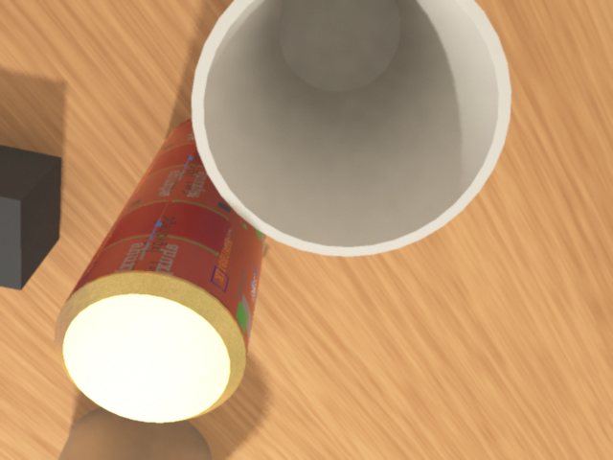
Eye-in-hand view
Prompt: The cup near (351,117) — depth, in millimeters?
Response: Looks like 239 mm.

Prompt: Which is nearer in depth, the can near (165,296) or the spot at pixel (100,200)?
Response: That would be the can near (165,296).

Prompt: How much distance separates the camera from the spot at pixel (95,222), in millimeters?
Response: Its depth is about 300 mm.

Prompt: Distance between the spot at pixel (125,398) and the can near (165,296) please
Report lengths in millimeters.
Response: It's about 38 mm.

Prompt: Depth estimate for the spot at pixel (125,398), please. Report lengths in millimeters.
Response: That's 173 mm.

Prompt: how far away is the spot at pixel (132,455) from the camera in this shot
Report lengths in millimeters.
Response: Roughly 327 mm.

